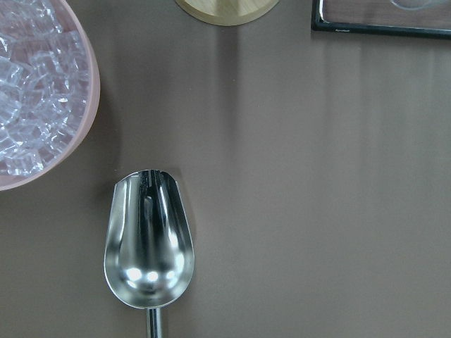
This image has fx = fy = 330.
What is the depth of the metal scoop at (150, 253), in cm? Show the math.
Actual size ≈ 9.5 cm
Edges: (105, 253), (193, 253)
Size in the image = 193 - 105 = 88 px
Depth = focal length * actual size / size in the image = 330 * 9.5 / 88 = 35.6 cm
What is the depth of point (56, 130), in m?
0.307
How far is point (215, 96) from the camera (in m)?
0.373
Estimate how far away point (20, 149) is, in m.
0.305
